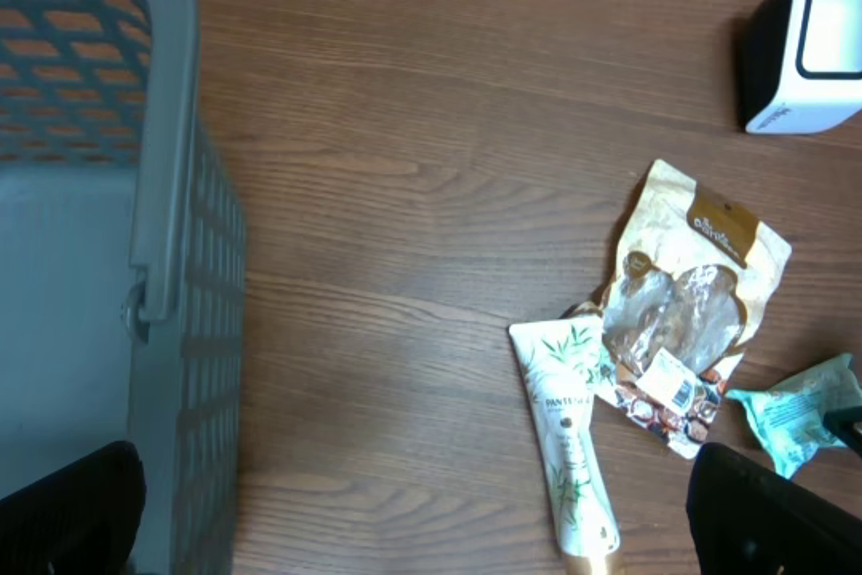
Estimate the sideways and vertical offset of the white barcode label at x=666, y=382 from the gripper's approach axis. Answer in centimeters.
You'd move 21.9 cm right and 19.1 cm down.
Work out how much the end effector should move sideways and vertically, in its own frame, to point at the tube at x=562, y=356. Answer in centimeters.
Move 13.0 cm right and 17.0 cm down.
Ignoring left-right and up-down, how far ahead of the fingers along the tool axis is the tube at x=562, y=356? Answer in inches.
11.5 in.
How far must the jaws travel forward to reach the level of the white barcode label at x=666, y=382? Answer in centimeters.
That'd be 28.6 cm.
